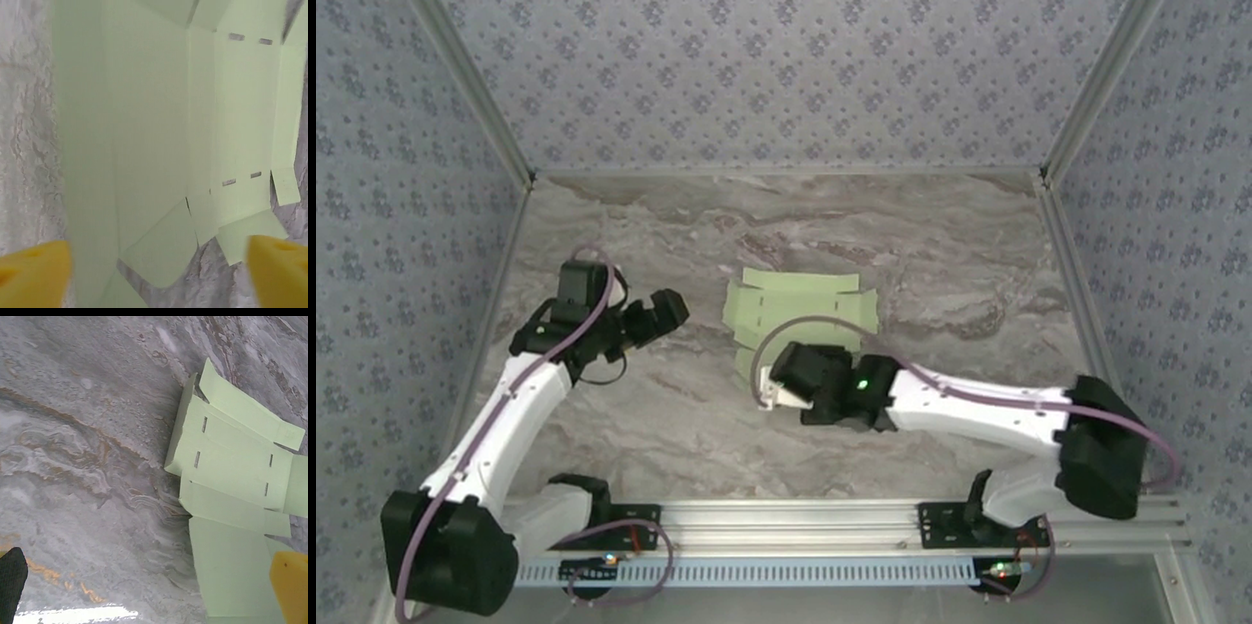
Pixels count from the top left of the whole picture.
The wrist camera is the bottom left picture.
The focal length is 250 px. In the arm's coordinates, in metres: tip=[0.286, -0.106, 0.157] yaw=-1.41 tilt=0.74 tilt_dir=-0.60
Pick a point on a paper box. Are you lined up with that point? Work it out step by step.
Paper box: pixel (235, 464)
Where the gripper would land if lowered straight down: (56, 520)
Offset right in the picture ≈ 0.231 m
Offset up in the picture ≈ 0.058 m
Picture right, in the arm's axes = (cos(yaw), sin(yaw)) = (cos(-1.41), sin(-1.41)) = (0.160, -0.987)
Picture up, in the arm's axes = (-sin(yaw), cos(yaw)) = (0.987, 0.160)
Move = offset right × picture right + offset up × picture up = 0.231 × (0.160, -0.987) + 0.058 × (0.987, 0.160) = (0.094, -0.219) m
Goal = tip + move = (0.286, -0.106) + (0.094, -0.219) = (0.380, -0.325) m
Length of the move = √(0.094² + (-0.219)²) = 0.238 m
Lined up (within 0.02 m)? 0.238 ≥ 0.02, so no
